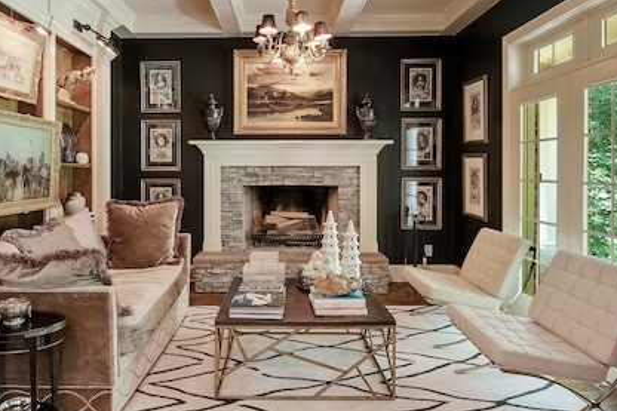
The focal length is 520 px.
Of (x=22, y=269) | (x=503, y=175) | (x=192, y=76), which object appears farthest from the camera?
(x=192, y=76)

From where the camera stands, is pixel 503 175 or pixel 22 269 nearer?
pixel 22 269

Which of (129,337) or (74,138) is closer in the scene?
(129,337)

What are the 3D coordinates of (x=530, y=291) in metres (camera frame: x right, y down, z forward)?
(1.92, 0.74, 4.69)

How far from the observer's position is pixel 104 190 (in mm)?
5495

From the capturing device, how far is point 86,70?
4.82 metres

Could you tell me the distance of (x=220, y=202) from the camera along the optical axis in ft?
20.2

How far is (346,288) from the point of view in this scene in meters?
3.32

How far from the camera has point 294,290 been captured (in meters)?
3.80

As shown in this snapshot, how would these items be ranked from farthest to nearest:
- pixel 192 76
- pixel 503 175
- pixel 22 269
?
pixel 192 76, pixel 503 175, pixel 22 269

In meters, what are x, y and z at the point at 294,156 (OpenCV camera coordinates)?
(-0.17, -0.59, 6.13)

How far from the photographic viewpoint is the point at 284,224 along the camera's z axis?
657 centimetres

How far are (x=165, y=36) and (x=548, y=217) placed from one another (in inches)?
179

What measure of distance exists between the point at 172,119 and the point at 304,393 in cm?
400

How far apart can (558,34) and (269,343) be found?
10.7 ft

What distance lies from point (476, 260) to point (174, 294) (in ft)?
8.39

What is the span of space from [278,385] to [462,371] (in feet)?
4.08

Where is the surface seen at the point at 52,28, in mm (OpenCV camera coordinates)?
(-2173, -1497, 4188)

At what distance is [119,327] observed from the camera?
9.31 feet

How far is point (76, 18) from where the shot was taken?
182 inches

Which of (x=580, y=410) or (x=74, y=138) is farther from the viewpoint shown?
(x=74, y=138)

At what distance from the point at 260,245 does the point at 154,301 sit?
314cm

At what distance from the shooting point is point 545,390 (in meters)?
3.33
